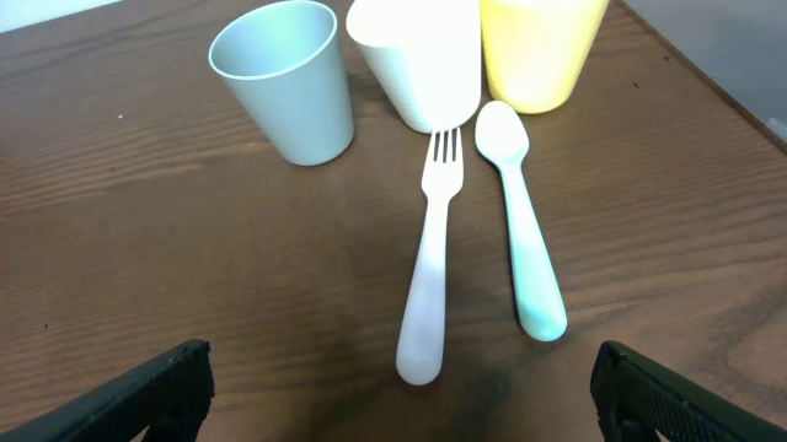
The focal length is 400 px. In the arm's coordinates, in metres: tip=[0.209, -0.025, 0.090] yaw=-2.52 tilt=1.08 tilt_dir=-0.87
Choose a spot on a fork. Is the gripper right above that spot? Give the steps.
Fork: pixel (422, 335)
Where the gripper would land: (427, 428)
Error right in the picture ≈ -0.001 m
Error up in the picture ≈ 0.039 m
Picture right, in the arm's axes = (cos(yaw), sin(yaw)) = (cos(-2.52), sin(-2.52)) = (-0.813, -0.582)
Picture up, in the arm's axes = (-sin(yaw), cos(yaw)) = (0.582, -0.813)
Move = error right × picture right + error up × picture up = -0.001 × (-0.813, -0.582) + 0.039 × (0.582, -0.813) = (0.024, -0.031) m
Goal = tip + move = (0.209, -0.025) + (0.024, -0.031) = (0.233, -0.056) m
Distance to move = √(0.024² + (-0.031)²) = 0.039 m
Lined up (within 0.02 m)? 0.039 ≥ 0.02, so no
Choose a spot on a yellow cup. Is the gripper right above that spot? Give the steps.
Yellow cup: pixel (536, 31)
Where the gripper would land: (427, 428)
Error right in the picture ≈ 0.073 m
Error up in the picture ≈ 0.184 m
Picture right, in the arm's axes = (cos(yaw), sin(yaw)) = (cos(-2.52), sin(-2.52)) = (-0.813, -0.582)
Picture up, in the arm's axes = (-sin(yaw), cos(yaw)) = (0.582, -0.813)
Move = error right × picture right + error up × picture up = 0.073 × (-0.813, -0.582) + 0.184 × (0.582, -0.813) = (0.048, -0.192) m
Goal = tip + move = (0.209, -0.025) + (0.048, -0.192) = (0.257, -0.217) m
Distance to move = √(0.048² + (-0.192)²) = 0.198 m
Lined up (within 0.02 m)? 0.198 ≥ 0.02, so no
